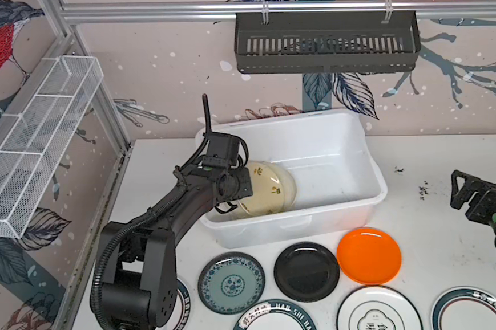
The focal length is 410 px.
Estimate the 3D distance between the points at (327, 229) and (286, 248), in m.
0.117
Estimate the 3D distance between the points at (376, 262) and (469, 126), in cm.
57.8
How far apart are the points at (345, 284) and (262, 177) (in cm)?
34.5
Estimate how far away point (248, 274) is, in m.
0.963
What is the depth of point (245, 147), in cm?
83.5
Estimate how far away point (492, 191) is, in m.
0.672
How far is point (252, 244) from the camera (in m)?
1.007
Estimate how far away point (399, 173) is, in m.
1.171
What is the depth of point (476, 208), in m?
0.688
